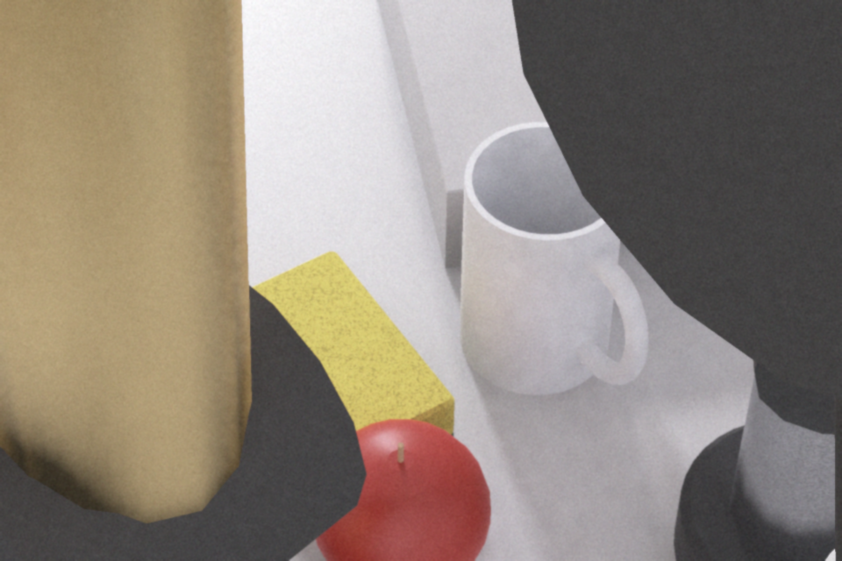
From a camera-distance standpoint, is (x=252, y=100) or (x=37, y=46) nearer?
(x=37, y=46)

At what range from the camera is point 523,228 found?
39.44 inches

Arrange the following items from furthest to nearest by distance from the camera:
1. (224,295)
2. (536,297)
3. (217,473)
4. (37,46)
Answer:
(536,297)
(217,473)
(224,295)
(37,46)

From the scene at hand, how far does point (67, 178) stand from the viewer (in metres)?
0.560

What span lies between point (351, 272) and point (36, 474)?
33.6 cm

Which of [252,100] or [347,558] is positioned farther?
[252,100]

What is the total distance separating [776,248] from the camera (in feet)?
1.153

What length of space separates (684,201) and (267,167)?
729 millimetres

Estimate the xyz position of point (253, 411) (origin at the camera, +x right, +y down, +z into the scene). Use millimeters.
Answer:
(-54, 43, 712)

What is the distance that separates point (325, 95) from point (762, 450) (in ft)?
1.166

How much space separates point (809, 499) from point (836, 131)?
549 millimetres

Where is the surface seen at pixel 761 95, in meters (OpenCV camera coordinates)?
(0.052, -0.028, 0.333)

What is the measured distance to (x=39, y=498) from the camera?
0.680 meters

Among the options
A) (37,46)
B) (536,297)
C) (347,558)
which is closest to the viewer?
(37,46)

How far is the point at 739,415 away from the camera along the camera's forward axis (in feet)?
3.226

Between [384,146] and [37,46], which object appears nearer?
[37,46]

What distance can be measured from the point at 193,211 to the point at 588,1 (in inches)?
10.04

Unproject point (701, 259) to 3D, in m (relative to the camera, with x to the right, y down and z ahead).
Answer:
(0.047, -0.004, 0.368)

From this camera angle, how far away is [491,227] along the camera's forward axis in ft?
3.011

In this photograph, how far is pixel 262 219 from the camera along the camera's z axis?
3.473 feet

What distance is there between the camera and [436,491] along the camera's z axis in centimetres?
87.6

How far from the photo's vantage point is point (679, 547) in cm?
91.8

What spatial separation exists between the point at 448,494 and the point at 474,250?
0.388 ft
